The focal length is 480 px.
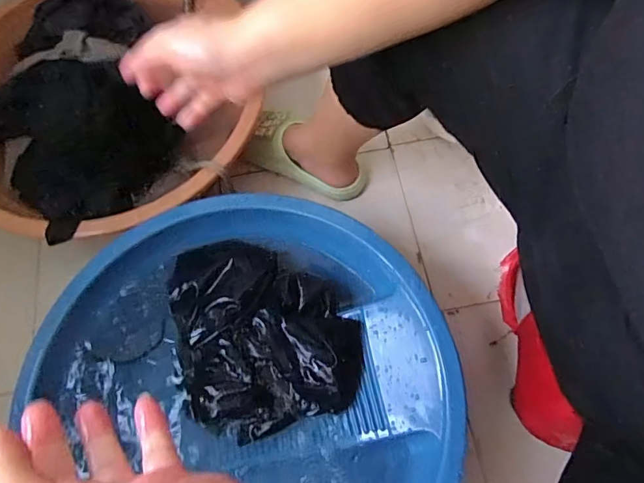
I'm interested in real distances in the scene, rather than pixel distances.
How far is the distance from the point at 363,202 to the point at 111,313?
414 millimetres

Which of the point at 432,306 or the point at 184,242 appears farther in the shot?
the point at 184,242

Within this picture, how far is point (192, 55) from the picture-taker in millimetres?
366

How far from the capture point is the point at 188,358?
58.3 cm

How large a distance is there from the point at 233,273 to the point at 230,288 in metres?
0.02

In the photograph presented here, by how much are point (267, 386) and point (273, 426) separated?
0.05 metres

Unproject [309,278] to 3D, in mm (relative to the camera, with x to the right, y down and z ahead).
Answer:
(-15, 48, 615)

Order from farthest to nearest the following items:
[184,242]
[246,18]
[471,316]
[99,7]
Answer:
1. [99,7]
2. [471,316]
3. [184,242]
4. [246,18]

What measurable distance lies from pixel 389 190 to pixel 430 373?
35.0 centimetres

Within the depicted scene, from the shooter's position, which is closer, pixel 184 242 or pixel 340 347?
pixel 340 347

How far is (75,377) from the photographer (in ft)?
1.89

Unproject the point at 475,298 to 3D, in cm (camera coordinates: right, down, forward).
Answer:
(23.4, 8.7, 72.0)

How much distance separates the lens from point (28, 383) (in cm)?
55.2

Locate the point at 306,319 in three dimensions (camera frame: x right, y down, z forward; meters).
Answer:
(-0.019, 0.096, 0.587)

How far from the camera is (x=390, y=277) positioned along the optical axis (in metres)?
0.59

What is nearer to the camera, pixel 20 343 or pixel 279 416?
pixel 279 416

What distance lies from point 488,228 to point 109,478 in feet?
2.20

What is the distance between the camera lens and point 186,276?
24.41 inches

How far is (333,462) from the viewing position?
54.4 cm

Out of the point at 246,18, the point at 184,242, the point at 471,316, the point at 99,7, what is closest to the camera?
the point at 246,18

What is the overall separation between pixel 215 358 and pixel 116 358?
0.411 feet

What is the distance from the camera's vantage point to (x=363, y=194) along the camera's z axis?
31.37 inches

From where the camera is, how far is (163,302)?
2.056 ft
